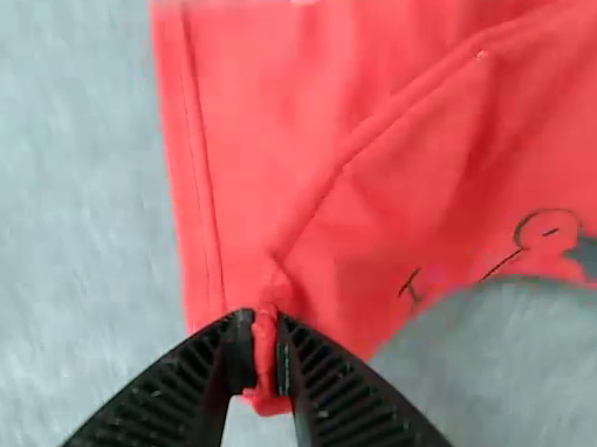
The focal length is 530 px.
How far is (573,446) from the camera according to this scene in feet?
0.836

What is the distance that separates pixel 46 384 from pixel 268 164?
0.157 meters

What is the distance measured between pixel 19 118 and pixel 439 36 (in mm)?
198

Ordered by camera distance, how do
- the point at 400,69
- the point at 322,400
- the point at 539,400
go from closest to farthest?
1. the point at 322,400
2. the point at 400,69
3. the point at 539,400

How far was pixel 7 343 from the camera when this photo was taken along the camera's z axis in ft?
0.844

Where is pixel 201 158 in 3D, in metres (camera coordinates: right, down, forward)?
(-0.041, -0.027, 0.225)

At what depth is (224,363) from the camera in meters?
0.117

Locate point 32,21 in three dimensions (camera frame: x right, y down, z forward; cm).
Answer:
(-12.8, -9.7, 25.6)

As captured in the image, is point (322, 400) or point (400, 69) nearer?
point (322, 400)

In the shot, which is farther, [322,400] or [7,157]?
[7,157]

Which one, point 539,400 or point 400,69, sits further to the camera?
point 539,400

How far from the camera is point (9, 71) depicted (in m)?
0.257

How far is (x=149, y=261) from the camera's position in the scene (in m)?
0.258

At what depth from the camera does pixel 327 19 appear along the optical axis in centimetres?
22.4

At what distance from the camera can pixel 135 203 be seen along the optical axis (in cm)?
25.9

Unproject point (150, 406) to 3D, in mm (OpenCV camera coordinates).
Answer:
(-27, 33, 95)

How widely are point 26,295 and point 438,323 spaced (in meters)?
0.202

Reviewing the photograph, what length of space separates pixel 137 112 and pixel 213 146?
0.186 feet

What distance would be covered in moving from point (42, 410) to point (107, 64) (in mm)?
172

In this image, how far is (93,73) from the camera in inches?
10.14

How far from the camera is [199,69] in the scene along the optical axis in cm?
23.2

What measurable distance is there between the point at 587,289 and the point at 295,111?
0.535 feet

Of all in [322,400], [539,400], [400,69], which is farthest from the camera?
[539,400]
